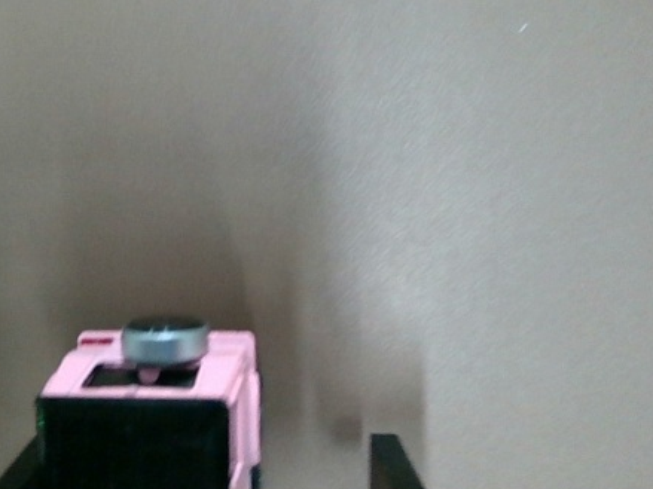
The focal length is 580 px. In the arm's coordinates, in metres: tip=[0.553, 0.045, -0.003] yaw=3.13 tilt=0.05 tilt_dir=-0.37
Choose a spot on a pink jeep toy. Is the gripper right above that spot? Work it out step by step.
Pink jeep toy: at (150, 449)
Where the gripper would land: (216, 450)
Gap right in the picture ≈ -0.007 m
Gap up in the picture ≈ 0.022 m
Picture right, in the arm's axes = (cos(yaw), sin(yaw)) = (cos(3.13), sin(3.13)) = (-1.000, 0.012)
Picture up, in the arm's axes = (-sin(yaw), cos(yaw)) = (-0.012, -1.000)
Move = gap right · picture right + gap up · picture up = -0.007 · (-1.000, 0.012) + 0.022 · (-0.012, -1.000) = (0.007, -0.022) m
New position = tip + move = (0.553, 0.045) + (0.007, -0.022) = (0.560, 0.023) m
Distance to move = √(0.007² + (-0.022)²) = 0.023 m
Lined up (within 0.02 m)? 0.023 ≥ 0.02, so no
